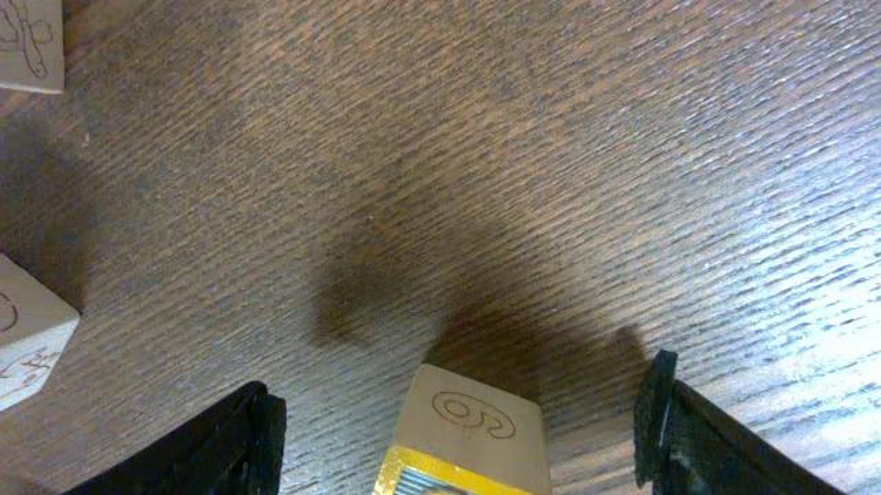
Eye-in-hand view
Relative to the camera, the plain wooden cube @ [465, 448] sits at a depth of 81mm.
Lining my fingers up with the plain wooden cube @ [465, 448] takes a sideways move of 6mm to the right.
